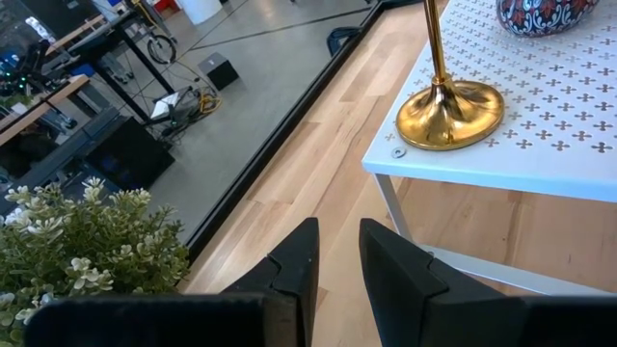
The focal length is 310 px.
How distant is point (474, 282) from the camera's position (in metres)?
0.063

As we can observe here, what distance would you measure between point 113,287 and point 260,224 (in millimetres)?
213

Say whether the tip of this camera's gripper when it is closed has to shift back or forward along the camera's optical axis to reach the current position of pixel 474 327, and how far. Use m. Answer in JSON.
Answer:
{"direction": "back", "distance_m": 0.065}

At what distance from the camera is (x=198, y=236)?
0.452 meters

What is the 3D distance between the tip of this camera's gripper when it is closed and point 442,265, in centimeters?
4.4

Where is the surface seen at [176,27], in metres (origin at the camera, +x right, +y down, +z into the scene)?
(-2.010, -2.239, 4.636)

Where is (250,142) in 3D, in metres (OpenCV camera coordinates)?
(-0.475, -0.271, 2.434)

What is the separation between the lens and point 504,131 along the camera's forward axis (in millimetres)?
183

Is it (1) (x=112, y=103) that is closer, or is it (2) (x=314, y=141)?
(2) (x=314, y=141)

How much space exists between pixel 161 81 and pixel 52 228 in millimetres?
3613

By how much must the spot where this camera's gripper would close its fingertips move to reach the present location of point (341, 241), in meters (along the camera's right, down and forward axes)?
(0.025, 0.055, 0.248)

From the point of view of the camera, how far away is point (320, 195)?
0.422m

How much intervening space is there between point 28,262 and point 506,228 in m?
0.391

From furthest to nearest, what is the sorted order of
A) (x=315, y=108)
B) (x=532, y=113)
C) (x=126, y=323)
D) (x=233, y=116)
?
(x=233, y=116)
(x=315, y=108)
(x=532, y=113)
(x=126, y=323)

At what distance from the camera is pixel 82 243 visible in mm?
252

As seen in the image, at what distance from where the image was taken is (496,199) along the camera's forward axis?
307mm

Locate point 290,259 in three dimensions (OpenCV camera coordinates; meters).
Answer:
(-0.005, 0.019, 0.074)

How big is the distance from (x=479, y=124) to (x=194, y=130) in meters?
3.134

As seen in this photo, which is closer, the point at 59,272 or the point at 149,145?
the point at 59,272

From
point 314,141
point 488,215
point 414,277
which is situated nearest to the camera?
point 414,277

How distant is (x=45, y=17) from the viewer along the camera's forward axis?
251.9 cm

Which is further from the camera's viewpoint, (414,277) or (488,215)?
(488,215)

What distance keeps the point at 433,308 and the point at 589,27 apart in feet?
0.857

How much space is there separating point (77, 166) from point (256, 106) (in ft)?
4.713

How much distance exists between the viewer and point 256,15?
4.842m

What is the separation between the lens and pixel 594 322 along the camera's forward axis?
0.036 metres

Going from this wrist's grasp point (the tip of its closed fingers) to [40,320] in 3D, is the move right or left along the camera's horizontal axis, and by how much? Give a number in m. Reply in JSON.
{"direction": "left", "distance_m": 0.041}
